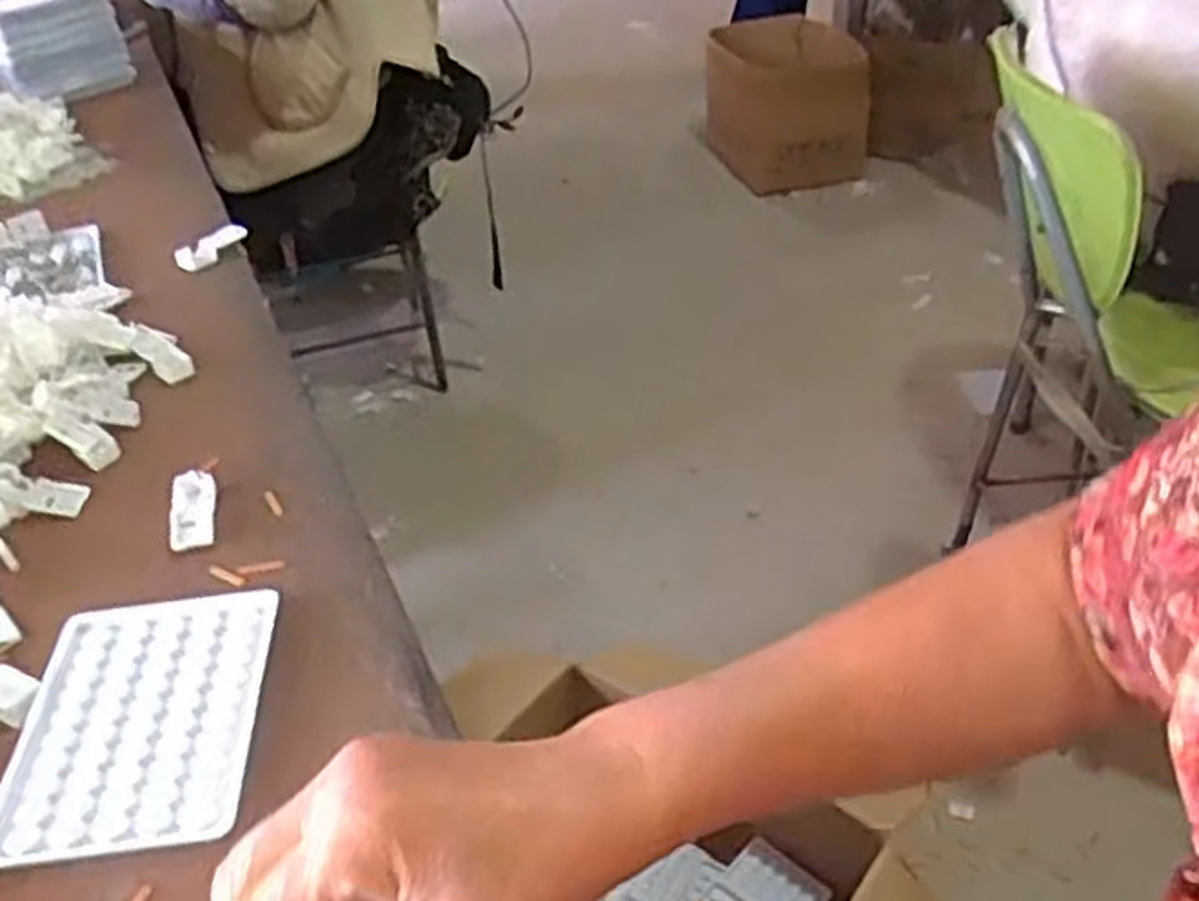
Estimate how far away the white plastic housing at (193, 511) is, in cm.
57.5
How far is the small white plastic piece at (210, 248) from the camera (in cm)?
84.5
